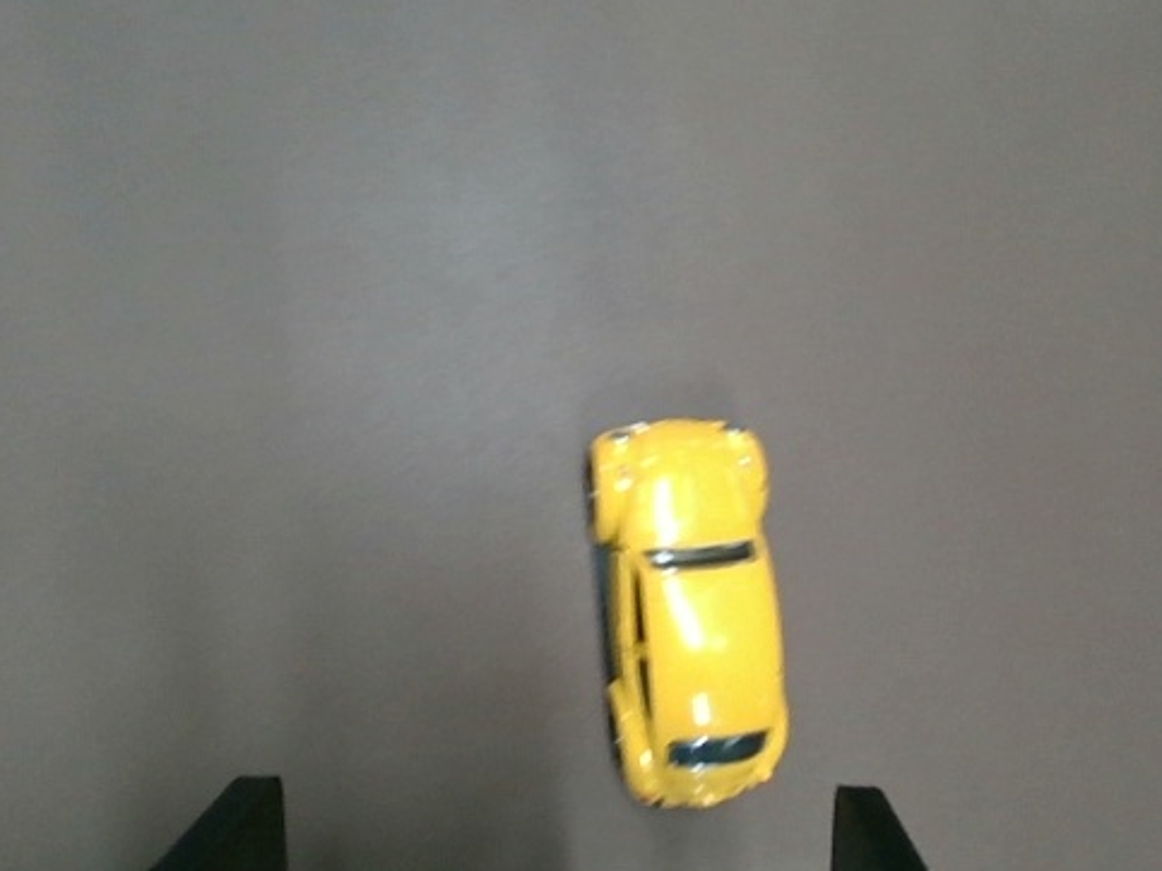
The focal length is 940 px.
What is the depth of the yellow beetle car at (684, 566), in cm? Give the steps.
Physical size ≈ 10.1 cm
Edge pixels: (671, 419), (705, 805)
Size in pixels = √((705 - 671)² + (805 - 419)²) = 387 px
Distance = focal length · physical size / size in pixels = 940 · 10.1 / 387 = 24.5 cm
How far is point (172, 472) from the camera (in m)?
0.248
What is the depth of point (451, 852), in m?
0.254
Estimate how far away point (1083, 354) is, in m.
0.298
